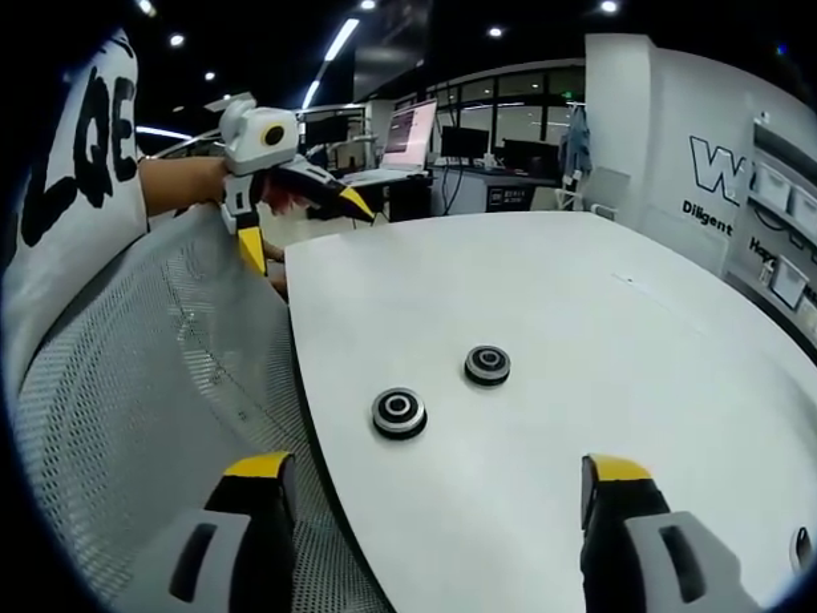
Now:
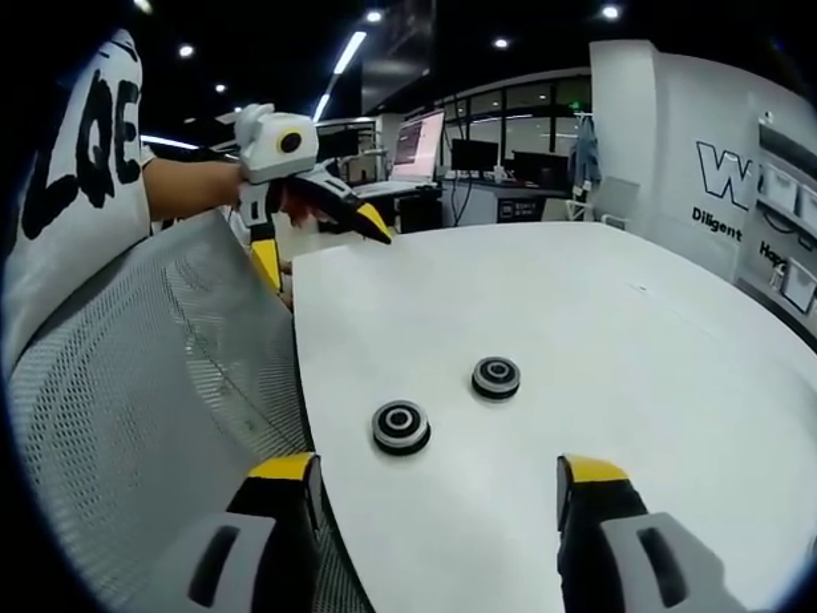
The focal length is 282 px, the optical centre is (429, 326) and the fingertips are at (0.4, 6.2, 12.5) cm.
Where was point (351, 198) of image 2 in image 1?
[333, 184]
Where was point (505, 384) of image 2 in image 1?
[496, 372]
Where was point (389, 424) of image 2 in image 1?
[388, 410]
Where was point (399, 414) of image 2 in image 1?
[397, 400]
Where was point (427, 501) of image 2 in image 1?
[426, 484]
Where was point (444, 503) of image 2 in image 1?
[442, 485]
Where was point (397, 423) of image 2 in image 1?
[396, 409]
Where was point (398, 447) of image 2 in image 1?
[396, 432]
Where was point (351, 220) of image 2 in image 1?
[334, 204]
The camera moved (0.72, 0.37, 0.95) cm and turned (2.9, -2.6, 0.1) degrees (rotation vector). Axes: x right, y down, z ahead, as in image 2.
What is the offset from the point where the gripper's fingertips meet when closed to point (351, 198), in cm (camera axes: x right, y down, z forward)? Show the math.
In image 1: (333, 184)
Lens distortion: too large to triangulate
Estimated depth ≈ 22.6 cm
Right of the camera ≈ -7.0 cm
Down from the camera ≈ -11.4 cm
From the fingertips = (right, down, depth) - fingertips = (-7.0, -11.4, 22.6) - (0.4, 6.2, 12.5) = (-7.4, -17.6, 10.1) cm
If I closed now, would that point be between the fingertips? no
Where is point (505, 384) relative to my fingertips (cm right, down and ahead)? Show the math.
In image 1: (496, 372)
Lens distortion: small
With the camera's turn undone = (496, 372) rotated by (-2.9, 2.6, -0.1) degrees = (510, 387)
Parallax in x = 510 - 505 = 5 px, too small to triangulate
Estimated depth ≈ 23.2 cm
Right of the camera ≈ 6.5 cm
Down from the camera ≈ 5.0 cm
From the fingertips = (right, down, depth) - fingertips = (6.5, 5.0, 23.2) - (0.4, 6.2, 12.5) = (6.1, -1.2, 10.7) cm
If I closed now, would that point be between the fingertips? no
